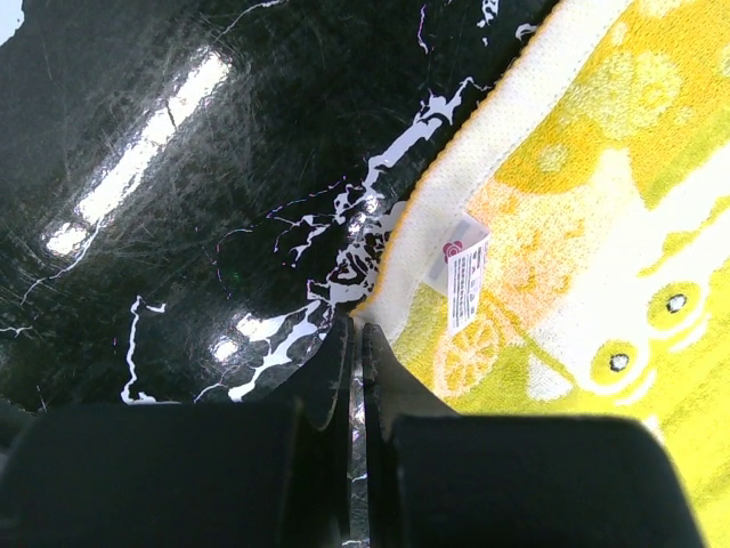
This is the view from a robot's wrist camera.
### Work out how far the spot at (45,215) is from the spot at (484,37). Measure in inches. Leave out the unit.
6.1

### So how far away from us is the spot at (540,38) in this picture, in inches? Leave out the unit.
5.8

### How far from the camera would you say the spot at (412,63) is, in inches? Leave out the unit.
5.7

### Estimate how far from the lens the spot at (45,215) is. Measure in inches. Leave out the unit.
5.6

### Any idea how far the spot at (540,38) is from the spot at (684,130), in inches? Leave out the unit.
3.0

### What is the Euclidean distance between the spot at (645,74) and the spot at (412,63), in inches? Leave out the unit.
3.5

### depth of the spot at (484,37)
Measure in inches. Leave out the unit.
5.8

